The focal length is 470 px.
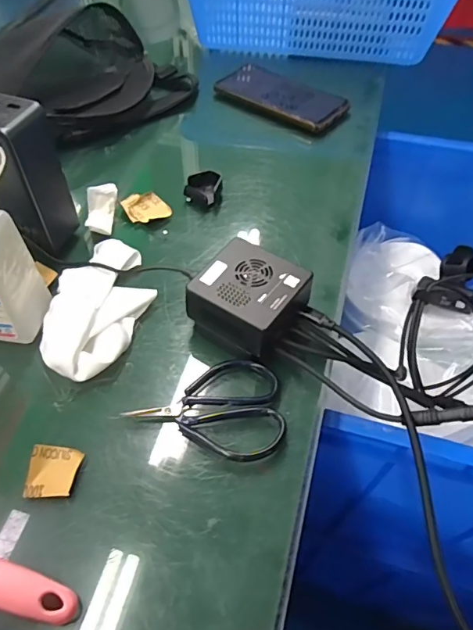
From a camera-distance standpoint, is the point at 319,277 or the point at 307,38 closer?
the point at 319,277

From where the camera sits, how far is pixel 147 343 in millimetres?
393

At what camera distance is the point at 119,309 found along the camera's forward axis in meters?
0.401

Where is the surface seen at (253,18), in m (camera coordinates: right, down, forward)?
(0.021, -0.407, 0.685)

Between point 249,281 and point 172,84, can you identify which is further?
point 172,84

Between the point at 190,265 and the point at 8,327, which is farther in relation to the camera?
the point at 190,265

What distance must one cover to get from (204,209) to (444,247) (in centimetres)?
52.8

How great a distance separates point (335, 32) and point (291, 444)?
1.945 ft

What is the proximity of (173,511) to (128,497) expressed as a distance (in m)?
0.033

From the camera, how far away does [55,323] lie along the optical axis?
1.243ft

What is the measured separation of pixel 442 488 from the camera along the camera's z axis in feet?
1.514

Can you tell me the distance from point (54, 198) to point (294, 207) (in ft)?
0.802

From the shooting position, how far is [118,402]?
356mm

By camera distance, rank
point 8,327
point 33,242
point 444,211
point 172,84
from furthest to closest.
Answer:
point 444,211 > point 172,84 > point 33,242 > point 8,327

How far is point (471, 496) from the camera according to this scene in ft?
1.508

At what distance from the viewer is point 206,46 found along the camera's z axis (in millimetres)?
731

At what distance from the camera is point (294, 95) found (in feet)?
2.110

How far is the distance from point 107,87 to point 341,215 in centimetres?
42.4

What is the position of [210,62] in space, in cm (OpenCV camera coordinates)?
(-4.2, -38.5, 75.1)

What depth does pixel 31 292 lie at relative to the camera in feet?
1.230

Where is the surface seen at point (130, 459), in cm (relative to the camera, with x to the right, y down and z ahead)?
(-7.6, 10.5, 32.6)

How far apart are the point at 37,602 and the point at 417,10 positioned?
2.468 feet

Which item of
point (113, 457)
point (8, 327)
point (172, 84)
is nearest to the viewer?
point (113, 457)
